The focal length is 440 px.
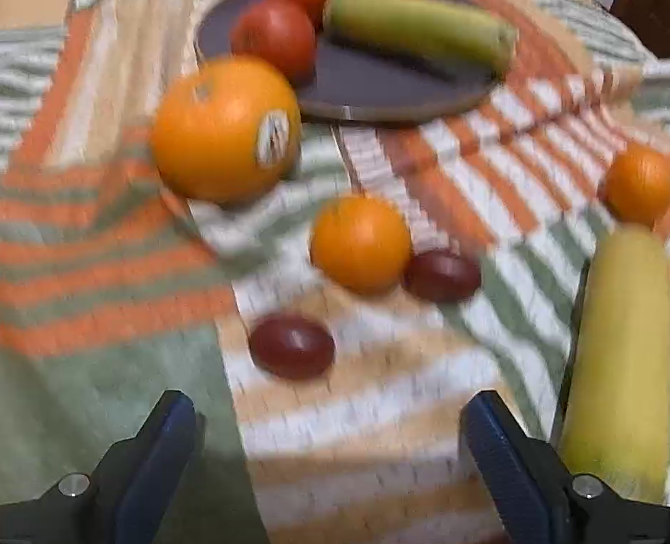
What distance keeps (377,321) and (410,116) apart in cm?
11.1

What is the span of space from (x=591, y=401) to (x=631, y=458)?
0.077ft

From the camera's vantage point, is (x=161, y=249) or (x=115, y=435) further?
(x=161, y=249)

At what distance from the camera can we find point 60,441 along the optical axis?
109 mm

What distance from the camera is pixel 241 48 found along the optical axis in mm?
202

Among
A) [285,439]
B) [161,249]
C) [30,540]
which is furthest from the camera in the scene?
[161,249]

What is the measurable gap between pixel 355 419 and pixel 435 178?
0.110 meters

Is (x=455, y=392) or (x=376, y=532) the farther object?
(x=455, y=392)

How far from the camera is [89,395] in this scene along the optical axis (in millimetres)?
127

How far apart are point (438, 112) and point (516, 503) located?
0.179 metres

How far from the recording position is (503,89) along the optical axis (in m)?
0.213

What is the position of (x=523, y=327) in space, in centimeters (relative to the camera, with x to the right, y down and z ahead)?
(6.9, 2.0, 14.8)

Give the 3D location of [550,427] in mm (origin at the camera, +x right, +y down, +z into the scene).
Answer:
(67, 48, 118)

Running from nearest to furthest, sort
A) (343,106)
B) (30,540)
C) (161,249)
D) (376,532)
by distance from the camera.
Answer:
(30,540) < (376,532) < (161,249) < (343,106)

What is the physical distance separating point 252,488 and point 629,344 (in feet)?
0.397

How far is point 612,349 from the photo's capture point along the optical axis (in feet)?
0.376

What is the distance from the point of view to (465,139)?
19.5cm

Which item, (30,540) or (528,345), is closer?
(30,540)

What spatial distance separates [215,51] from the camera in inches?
8.75

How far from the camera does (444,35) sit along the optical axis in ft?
0.675

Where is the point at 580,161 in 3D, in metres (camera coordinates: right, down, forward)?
(0.127, -0.058, 0.196)

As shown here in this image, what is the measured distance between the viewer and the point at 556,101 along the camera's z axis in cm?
20.3

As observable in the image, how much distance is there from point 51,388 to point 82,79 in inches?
8.57
